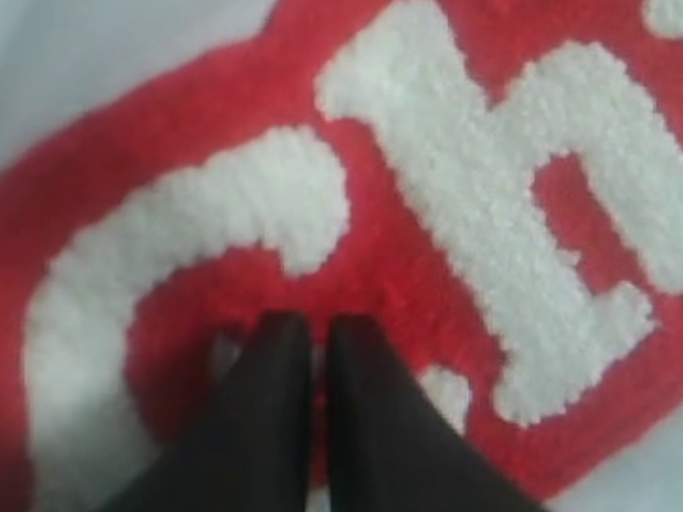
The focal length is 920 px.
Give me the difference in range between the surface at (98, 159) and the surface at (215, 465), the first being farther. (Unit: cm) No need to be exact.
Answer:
3 centimeters
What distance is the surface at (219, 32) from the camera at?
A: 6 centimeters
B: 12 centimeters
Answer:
B: 12 centimeters
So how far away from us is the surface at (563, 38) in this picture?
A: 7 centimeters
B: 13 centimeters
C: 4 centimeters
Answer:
B: 13 centimeters
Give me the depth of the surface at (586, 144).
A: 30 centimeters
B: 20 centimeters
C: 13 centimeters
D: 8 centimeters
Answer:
C: 13 centimeters
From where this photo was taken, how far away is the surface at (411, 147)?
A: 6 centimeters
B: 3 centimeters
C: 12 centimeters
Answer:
C: 12 centimeters
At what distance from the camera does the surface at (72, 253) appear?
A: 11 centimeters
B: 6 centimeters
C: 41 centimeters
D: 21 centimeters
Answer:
A: 11 centimeters
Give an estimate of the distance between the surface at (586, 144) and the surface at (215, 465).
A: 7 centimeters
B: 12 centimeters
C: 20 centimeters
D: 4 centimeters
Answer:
A: 7 centimeters
